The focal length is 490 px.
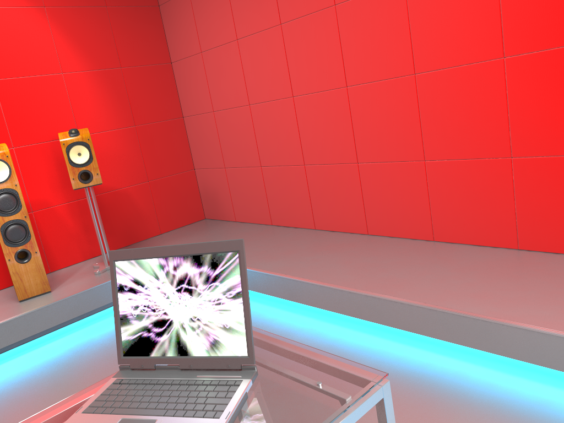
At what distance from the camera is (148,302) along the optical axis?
1.09 metres

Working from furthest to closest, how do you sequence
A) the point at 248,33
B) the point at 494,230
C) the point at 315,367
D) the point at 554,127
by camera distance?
the point at 248,33 > the point at 494,230 > the point at 554,127 > the point at 315,367

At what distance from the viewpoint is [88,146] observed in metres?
3.46

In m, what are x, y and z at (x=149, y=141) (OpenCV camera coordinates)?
(-1.19, -0.63, 4.39)

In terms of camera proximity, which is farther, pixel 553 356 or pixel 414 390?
pixel 414 390

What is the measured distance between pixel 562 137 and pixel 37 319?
3.14 m

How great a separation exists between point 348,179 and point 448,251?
0.88m

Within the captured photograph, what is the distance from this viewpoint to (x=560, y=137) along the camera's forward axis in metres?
2.32

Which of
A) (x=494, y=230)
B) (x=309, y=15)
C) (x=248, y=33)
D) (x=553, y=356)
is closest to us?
(x=553, y=356)

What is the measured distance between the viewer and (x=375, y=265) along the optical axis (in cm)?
277

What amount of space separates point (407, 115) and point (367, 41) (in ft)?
1.69

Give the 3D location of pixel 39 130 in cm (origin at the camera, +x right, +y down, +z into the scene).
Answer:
(-187, -62, 377)

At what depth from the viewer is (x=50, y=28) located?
149 inches

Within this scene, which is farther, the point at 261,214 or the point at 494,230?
the point at 261,214

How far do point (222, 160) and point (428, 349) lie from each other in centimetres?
263

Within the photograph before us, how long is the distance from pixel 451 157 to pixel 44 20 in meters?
3.17

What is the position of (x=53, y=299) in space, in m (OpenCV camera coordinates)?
(-1.50, 0.58, 3.19)

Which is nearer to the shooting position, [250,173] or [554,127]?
[554,127]

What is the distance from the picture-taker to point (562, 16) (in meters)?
2.17

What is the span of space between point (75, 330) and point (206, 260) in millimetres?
2642

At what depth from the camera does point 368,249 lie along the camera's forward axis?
10.0ft

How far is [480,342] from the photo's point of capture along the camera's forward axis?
2.01m

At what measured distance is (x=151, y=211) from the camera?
4.43 m
